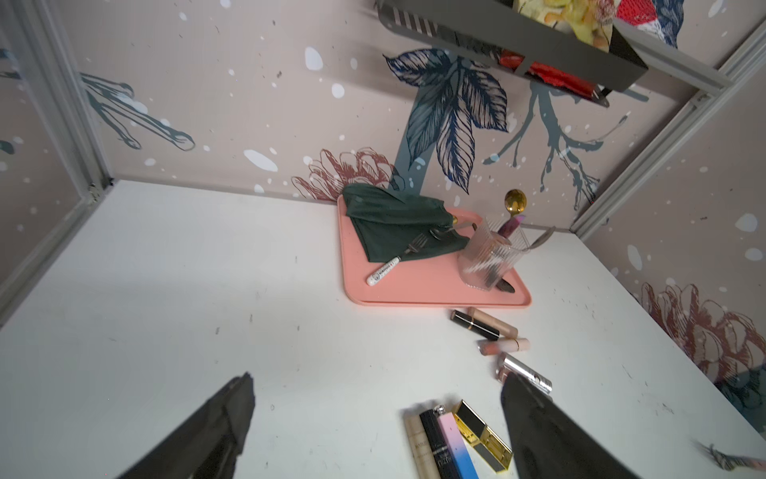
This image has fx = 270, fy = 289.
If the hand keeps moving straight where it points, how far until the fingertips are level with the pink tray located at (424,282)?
342 millimetres forward.
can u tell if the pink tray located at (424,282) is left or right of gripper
Pretty sure it's right.
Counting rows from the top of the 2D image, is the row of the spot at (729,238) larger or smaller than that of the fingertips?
The row number is smaller for the spot at (729,238).
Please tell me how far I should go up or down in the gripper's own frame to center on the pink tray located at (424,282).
Shift 209 millimetres down.
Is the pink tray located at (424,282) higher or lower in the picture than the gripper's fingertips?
The pink tray located at (424,282) is higher in the picture.
